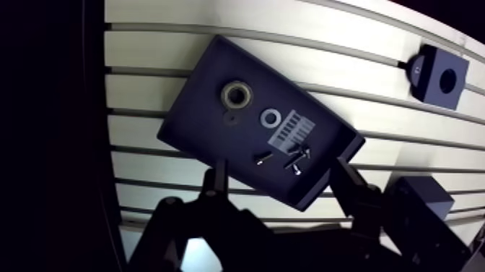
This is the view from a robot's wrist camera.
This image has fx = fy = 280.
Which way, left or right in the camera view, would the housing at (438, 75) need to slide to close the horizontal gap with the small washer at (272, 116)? left
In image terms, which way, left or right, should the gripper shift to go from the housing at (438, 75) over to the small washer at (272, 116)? left
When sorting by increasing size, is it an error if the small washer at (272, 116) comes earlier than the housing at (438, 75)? no
